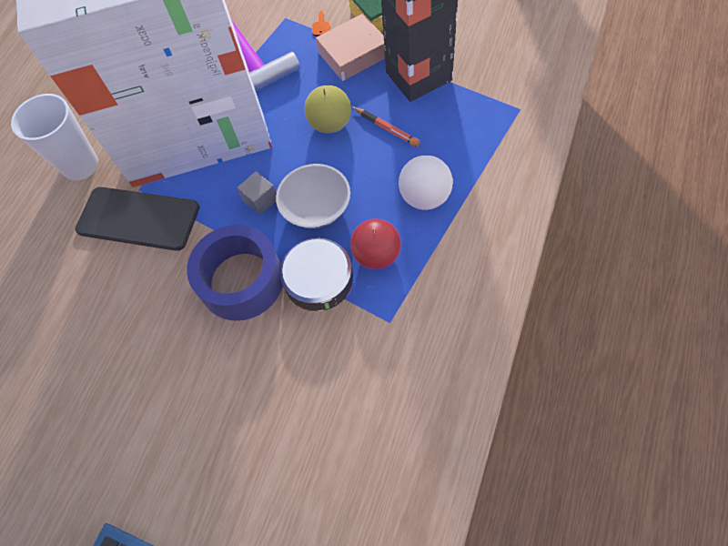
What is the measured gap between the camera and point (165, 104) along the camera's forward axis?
2.408 ft

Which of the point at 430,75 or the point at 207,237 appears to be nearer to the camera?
the point at 207,237

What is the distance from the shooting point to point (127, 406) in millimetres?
712

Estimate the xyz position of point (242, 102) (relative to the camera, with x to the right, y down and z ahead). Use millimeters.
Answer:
(-150, -210, 767)

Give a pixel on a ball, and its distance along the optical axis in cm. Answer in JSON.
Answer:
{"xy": [425, 182], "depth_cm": 73.9}

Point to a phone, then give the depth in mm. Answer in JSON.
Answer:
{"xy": [137, 218], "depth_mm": 813}

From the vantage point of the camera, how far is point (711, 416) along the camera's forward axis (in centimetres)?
142.4

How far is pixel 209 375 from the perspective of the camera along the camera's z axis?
0.721m

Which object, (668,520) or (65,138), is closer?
(65,138)

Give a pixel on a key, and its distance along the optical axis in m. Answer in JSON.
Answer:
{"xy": [320, 25], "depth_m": 0.945}

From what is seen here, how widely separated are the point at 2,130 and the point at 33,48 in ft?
1.146

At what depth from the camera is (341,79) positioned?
2.941 ft

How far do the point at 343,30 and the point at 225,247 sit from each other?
1.236 ft

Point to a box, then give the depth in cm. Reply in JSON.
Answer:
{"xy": [351, 46], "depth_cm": 88.7}

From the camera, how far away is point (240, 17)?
97.3 cm

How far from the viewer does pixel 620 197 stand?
1.691 meters

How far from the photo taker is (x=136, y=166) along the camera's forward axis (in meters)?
0.811

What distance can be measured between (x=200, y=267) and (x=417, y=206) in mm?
271

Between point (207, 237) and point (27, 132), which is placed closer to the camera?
point (207, 237)

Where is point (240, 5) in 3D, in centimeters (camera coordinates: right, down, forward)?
(-19.5, -42.4, 98.5)

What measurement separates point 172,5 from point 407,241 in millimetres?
370
